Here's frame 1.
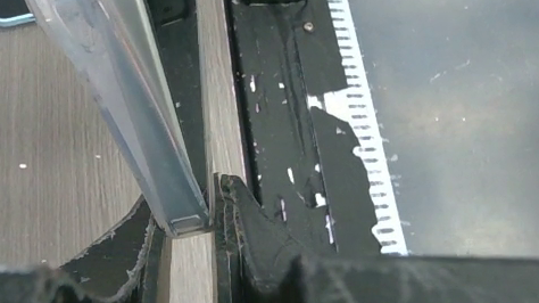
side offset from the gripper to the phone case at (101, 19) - left 0.013 m
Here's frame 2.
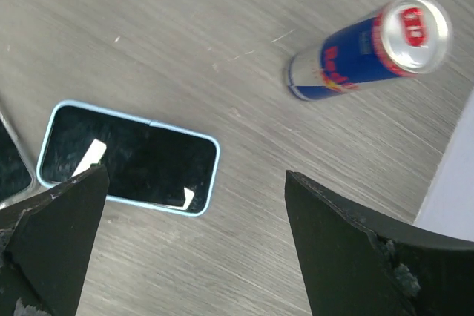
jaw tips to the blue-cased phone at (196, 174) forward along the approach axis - 0.082 m
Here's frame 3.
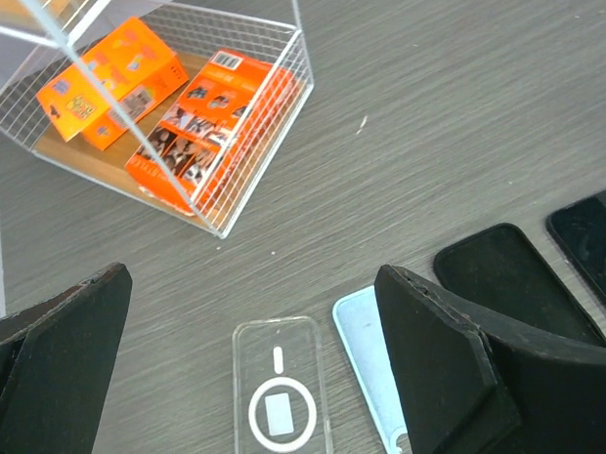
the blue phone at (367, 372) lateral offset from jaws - right 0.082 m
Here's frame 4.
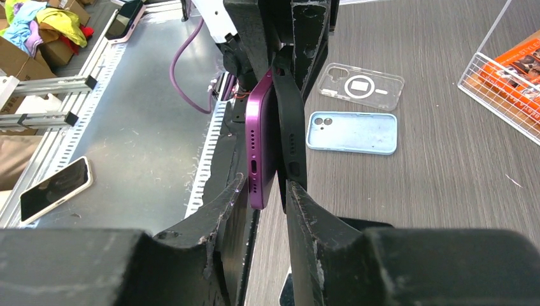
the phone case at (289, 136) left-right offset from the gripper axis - right 0.012 m
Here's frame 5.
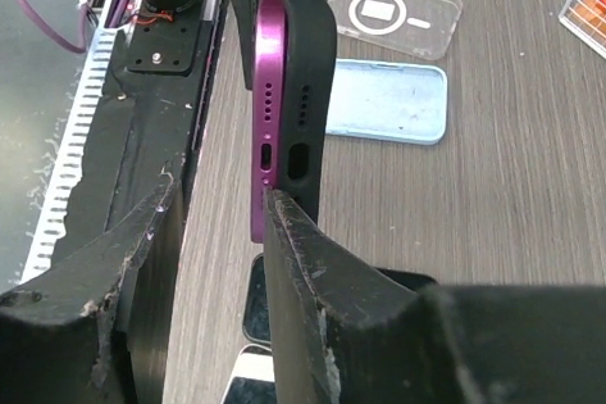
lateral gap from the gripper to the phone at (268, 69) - right 0.012 m
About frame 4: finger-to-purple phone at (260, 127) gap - 0.034 m
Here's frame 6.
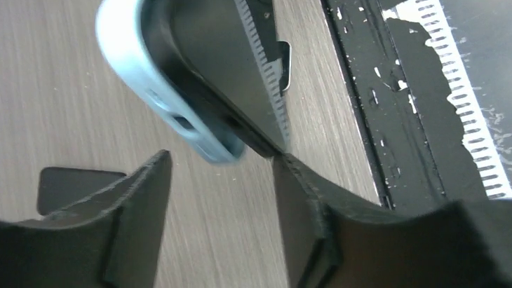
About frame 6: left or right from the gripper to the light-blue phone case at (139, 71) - left
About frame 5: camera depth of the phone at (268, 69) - 0.136 m
